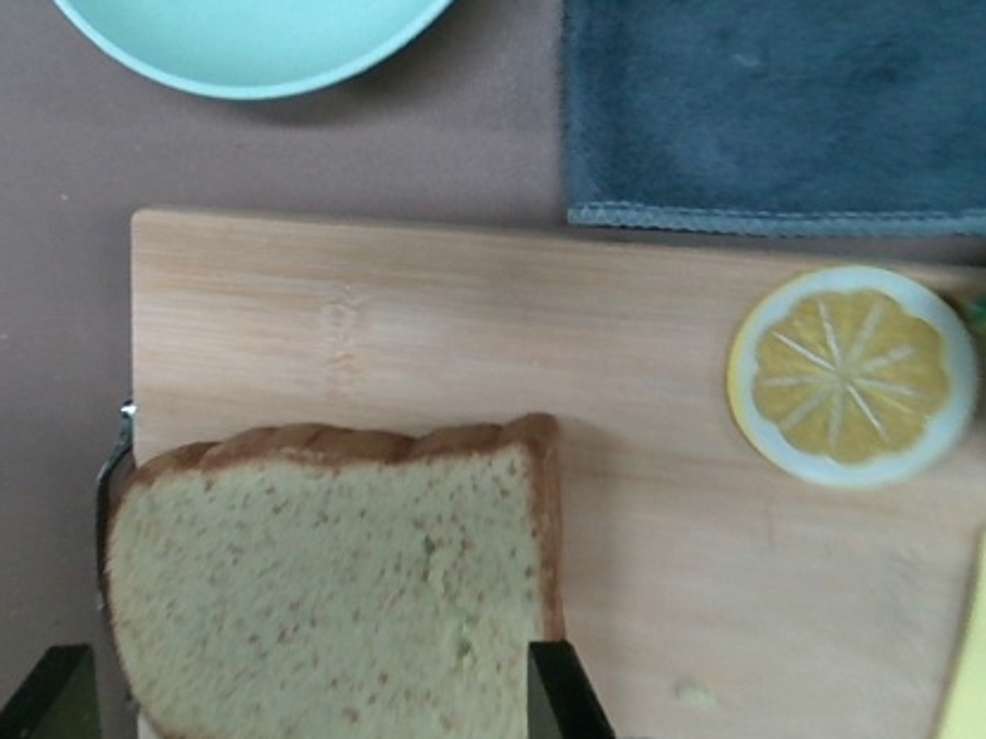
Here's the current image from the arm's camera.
L/R of the lemon slice at (851, 371) w.r.t. gripper ... Right
fingertip advance needed to reach the lemon slice at (851, 371) ... 7.3 centimeters
vertical aim offset for the lemon slice at (851, 371), gripper frame ... 4.2 centimeters up
